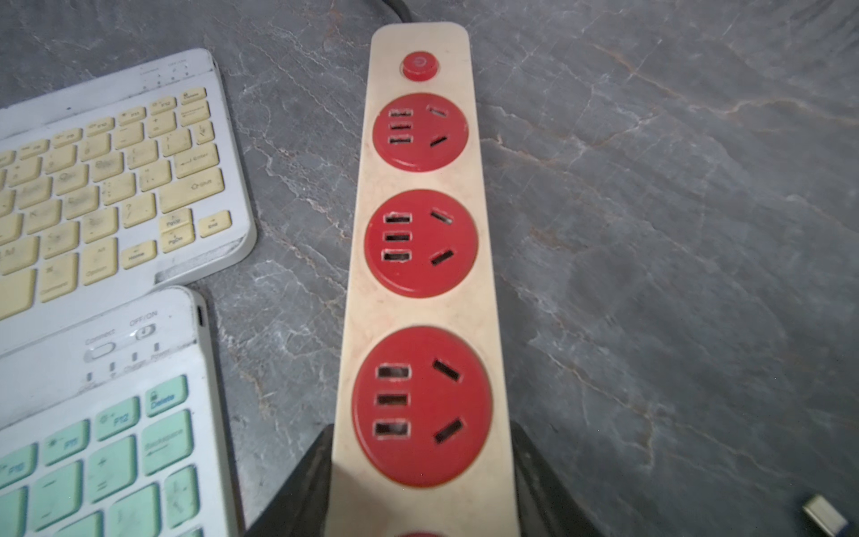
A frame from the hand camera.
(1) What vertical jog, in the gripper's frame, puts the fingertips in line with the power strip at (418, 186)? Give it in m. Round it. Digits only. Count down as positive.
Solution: -0.06
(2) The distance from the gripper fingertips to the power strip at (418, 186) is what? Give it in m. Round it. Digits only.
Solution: 0.08
